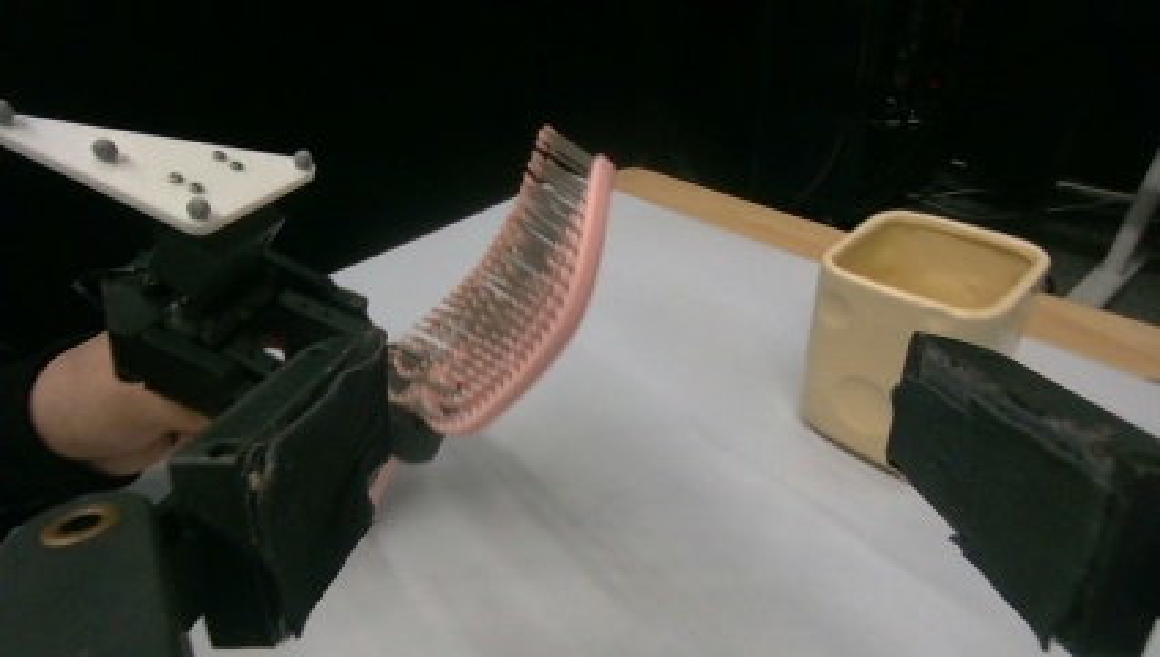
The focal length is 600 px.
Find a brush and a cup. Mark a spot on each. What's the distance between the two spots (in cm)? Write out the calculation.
Brush: at (471, 354), depth ≈ 21.2 cm
Cup: at (931, 275), depth ≈ 31.8 cm
Difference across the image ≈ 23.1 cm
Depth difference = 31.8 - 21.2 = 10.6 cm
Distance = √(difference across the image² + depth difference²) = √(23.1² + 10.6²) = 25.4 cm
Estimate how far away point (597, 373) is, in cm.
40.3
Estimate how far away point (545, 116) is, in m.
1.442
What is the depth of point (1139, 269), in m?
1.413
